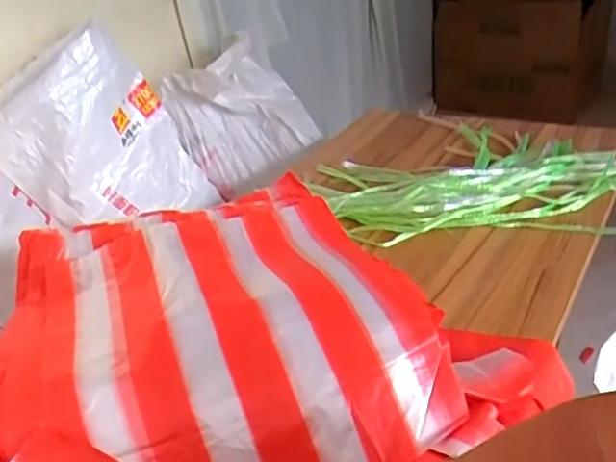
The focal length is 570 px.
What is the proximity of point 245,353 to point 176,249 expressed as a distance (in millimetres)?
139

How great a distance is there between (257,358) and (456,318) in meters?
0.25

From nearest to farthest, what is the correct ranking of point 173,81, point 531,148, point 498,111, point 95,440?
point 95,440 → point 531,148 → point 173,81 → point 498,111

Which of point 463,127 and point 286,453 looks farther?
point 463,127

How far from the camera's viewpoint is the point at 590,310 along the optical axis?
1025mm

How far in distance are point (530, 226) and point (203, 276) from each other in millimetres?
430

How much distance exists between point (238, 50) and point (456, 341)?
696 millimetres

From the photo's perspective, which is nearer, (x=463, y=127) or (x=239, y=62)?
(x=463, y=127)

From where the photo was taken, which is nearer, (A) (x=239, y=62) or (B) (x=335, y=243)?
(B) (x=335, y=243)

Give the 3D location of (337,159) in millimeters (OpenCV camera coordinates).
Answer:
(55, -135, 1066)

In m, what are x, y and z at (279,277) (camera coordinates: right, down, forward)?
(-0.026, 0.043, 0.522)

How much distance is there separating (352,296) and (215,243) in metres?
0.15

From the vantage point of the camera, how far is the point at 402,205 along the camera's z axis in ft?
2.51

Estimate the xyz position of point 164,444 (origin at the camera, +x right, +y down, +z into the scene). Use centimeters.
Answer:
(-10.8, 16.1, 42.7)

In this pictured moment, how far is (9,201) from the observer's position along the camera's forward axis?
76.7cm

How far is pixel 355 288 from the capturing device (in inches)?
19.53

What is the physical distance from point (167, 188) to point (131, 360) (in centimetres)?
57.4

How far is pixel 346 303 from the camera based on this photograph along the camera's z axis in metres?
0.48

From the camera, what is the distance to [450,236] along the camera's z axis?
28.48 inches

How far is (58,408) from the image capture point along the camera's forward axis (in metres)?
0.43

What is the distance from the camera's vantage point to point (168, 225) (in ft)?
1.88

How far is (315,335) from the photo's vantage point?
18.44 inches

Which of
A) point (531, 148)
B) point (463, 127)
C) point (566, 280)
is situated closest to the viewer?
point (566, 280)
